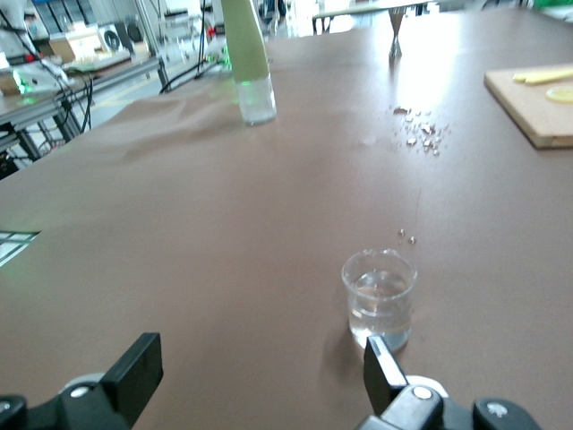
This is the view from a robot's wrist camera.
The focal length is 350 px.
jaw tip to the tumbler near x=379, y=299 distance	3.7 inches
